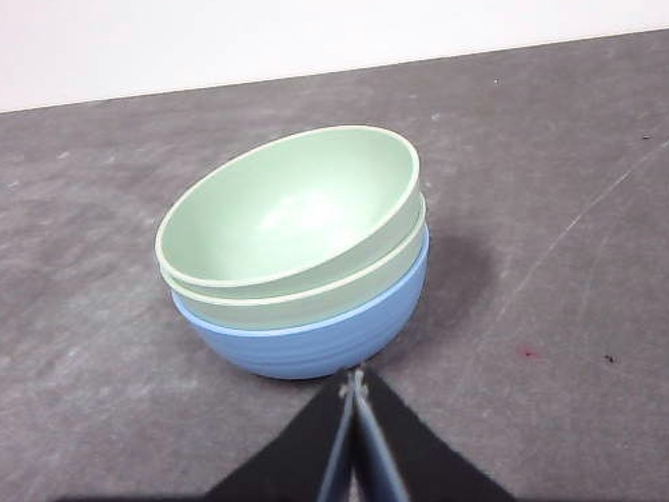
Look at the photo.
Query: which one is more distant the spot at pixel (172, 351) or the spot at pixel (496, 16)
Result: the spot at pixel (496, 16)
Query: distance from camera to the spot at pixel (613, 200)?
Result: ~39.5 cm
Query: For this image, determine the depth of the spot at pixel (325, 160).
Result: ~36.2 cm
Query: Which lies at a shorter distance from the camera: the spot at pixel (346, 465) or the spot at pixel (194, 154)?
Result: the spot at pixel (346, 465)
Query: What's the camera's distance to the spot at pixel (620, 167)?
Result: ~43.2 cm
